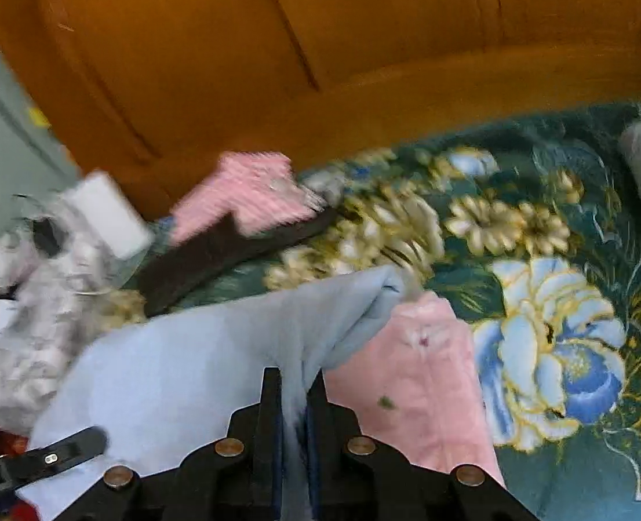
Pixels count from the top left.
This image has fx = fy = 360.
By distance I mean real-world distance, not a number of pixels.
<question>Determine the distance from the point at 414,507 to the point at 264,476.</question>
<answer>34 mm</answer>
<question>Determine the distance from the point at 442,203 to the point at 215,273.</question>
<answer>292 mm</answer>
<question>Determine the distance from the point at 491,237 to the point at 335,175.</question>
<answer>243 mm</answer>
<question>Distance of the point at 264,476 from the lens?</question>
<answer>68 mm</answer>
<question>Checking: how far is the point at 215,273 from my camera right now?</question>
<answer>425 mm</answer>
